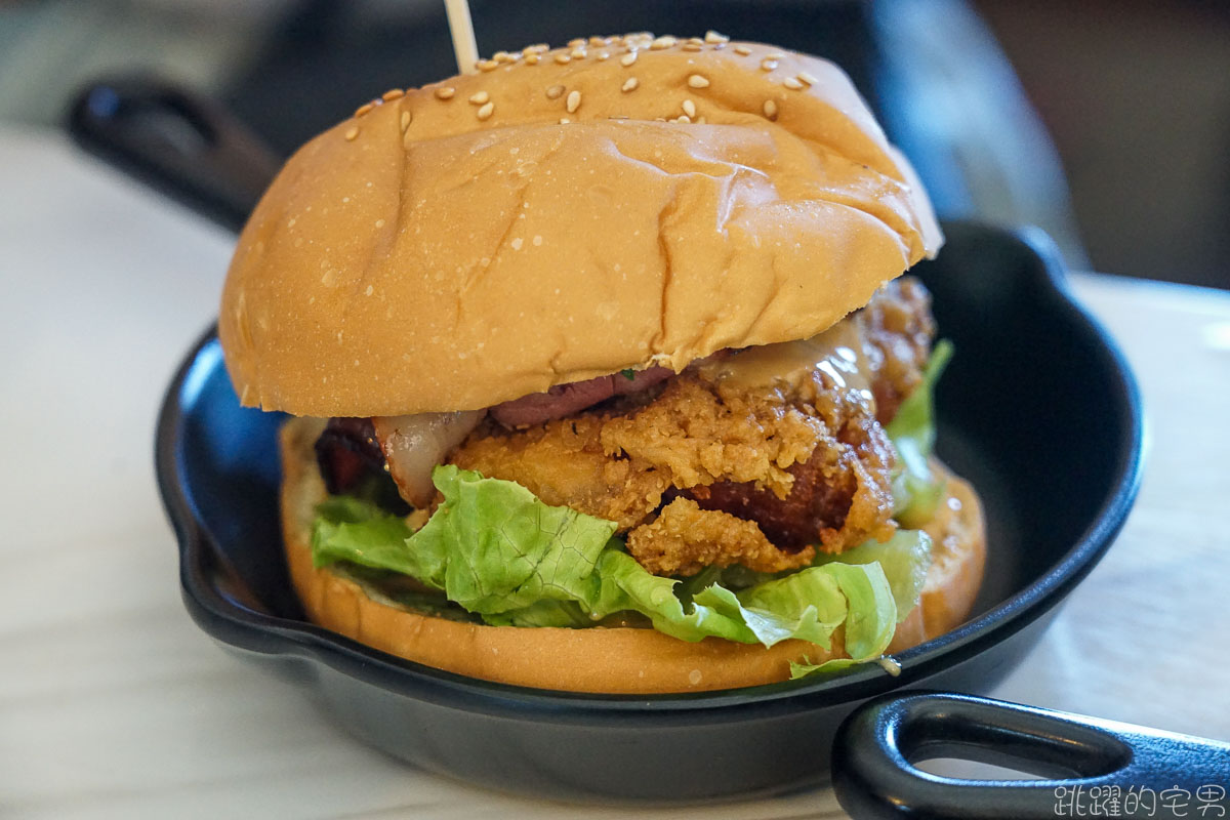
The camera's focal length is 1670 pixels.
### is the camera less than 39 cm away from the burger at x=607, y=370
Yes

